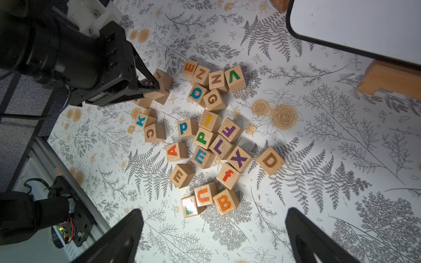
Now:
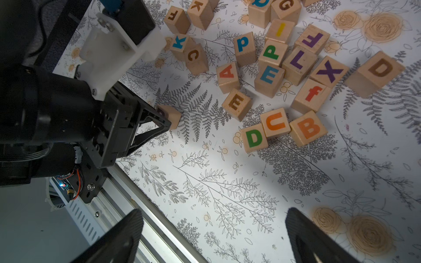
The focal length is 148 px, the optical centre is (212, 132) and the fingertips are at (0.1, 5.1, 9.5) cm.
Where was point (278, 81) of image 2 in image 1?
[206, 161]
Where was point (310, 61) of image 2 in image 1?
[227, 149]
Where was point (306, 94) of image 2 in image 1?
[223, 175]
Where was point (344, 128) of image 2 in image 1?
[257, 197]
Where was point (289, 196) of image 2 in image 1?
[219, 250]
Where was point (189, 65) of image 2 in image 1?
[148, 140]
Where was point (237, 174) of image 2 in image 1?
[185, 229]
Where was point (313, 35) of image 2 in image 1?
[229, 127]
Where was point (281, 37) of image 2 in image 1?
[209, 126]
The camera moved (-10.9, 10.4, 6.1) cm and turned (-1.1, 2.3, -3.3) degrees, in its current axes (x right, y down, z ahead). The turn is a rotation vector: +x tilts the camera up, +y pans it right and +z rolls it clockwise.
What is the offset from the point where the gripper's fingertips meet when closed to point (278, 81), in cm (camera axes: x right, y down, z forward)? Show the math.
Match in image 1: (206, 161)
Lens distortion: small
Without the rotation = (206, 161) rotated by (1.1, -2.3, 3.3) degrees = (198, 158)
Shift in x = 198 - 278 = -80 px
Pixels from centre = 198 - 212 = -14 px
Depth = (focal length * move right - pixels from centre * move ahead) / shift = (148 * (-10.9) - (-14) * 6.1) / (-80) = (-1613.2 - (-85.4)) / (-80) = -1527.8 / (-80) = 19.1 cm
Right of the camera ≈ 8.5 cm
Down from the camera ≈ -6.2 cm
Offset = (right, down, depth) - fingertips = (8.5, -6.2, 19.1) - (0.1, 5.1, 9.5) = (8.4, -11.3, 9.6) cm
Between the fingers? no
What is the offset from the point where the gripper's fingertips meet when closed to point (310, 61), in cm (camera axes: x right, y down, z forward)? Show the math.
Match in image 1: (227, 149)
Lens distortion: small
Without the rotation = (227, 149) rotated by (1.1, -2.3, 3.3) degrees = (220, 147)
Shift in x = 220 - 310 = -90 px
Pixels from centre = 220 - 212 = 8 px
Depth = (focal length * move right - pixels from centre * move ahead) / shift = (148 * (-10.9) - 8 * 6.1) / (-90) = (-1613.2 - 48.8) / (-90) = -1662 / (-90) = 18.5 cm
Right of the camera ≈ 12.4 cm
Down from the camera ≈ -8.2 cm
Offset = (right, down, depth) - fingertips = (12.4, -8.2, 18.5) - (0.1, 5.1, 9.5) = (12.3, -13.3, 9.0) cm
Between the fingers? no
